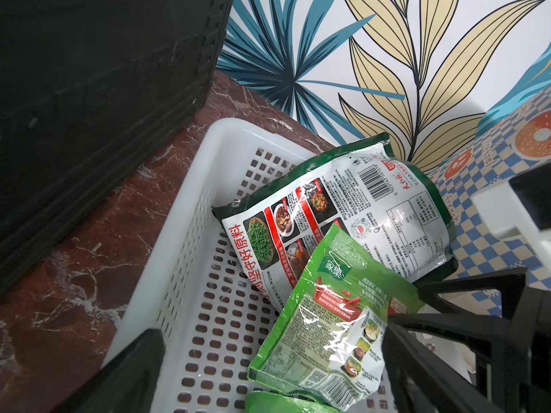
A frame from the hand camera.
The estimated depth of the green packet at pixel [336, 322] from the camera is 20.3 centimeters.
Measured point to point, the spot at [500, 227] and the green packet at pixel [336, 322] are 13.2 centimeters apart.
Of the spot at [94, 224] and the spot at [285, 28], the shallower in depth is the spot at [94, 224].
The spot at [291, 368] has a depth from the camera of 19.8 centimeters.
The camera depth at the spot at [500, 227] is 14.0 centimeters.
With the spot at [170, 85] set to zero depth, the spot at [523, 76] sits at 18.7 centimeters.
The spot at [164, 128] sits 26.1 centimeters from the camera.
